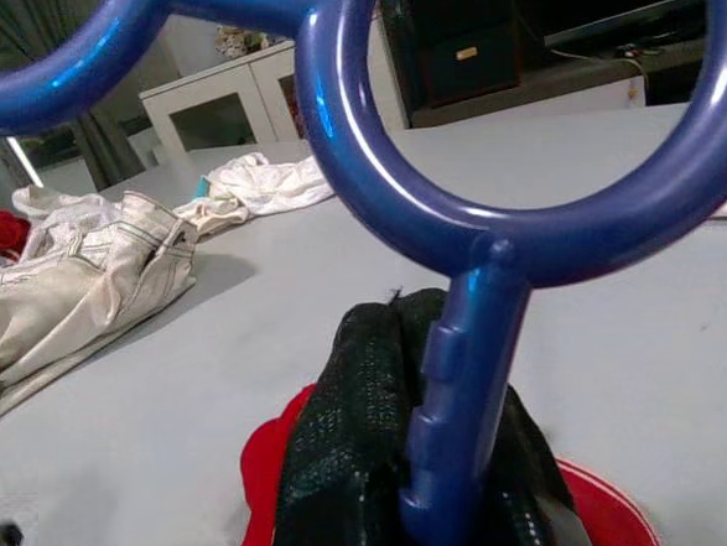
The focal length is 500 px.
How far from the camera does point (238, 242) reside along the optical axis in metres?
0.596

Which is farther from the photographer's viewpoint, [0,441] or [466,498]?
[0,441]

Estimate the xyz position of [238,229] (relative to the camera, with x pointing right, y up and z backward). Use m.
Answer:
(-0.162, 0.056, -0.640)

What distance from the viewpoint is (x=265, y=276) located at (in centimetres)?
48.2

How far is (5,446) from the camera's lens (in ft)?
1.169

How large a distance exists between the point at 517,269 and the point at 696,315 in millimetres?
261

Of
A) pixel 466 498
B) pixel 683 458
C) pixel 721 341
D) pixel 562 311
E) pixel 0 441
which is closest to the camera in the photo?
pixel 466 498

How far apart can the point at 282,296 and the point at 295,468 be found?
1.233 ft

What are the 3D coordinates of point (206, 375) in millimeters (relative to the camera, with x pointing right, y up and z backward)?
(-114, -74, -358)

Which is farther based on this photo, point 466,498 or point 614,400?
point 614,400

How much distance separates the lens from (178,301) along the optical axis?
1.599ft

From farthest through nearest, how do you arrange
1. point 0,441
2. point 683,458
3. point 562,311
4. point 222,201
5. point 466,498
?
1. point 222,201
2. point 0,441
3. point 562,311
4. point 683,458
5. point 466,498

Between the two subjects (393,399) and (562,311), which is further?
(562,311)

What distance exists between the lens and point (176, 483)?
271 millimetres

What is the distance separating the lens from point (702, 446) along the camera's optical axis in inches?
7.95

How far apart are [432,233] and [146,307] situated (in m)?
0.448

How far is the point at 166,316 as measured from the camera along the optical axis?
1.532 feet

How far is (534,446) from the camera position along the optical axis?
69 millimetres

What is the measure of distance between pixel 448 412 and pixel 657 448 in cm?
19.6

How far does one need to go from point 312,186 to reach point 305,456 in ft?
2.037

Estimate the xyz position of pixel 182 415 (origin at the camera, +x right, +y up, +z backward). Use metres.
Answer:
(-0.118, -0.093, -0.323)

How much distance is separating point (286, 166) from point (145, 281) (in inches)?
12.64

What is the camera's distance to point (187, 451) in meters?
0.291
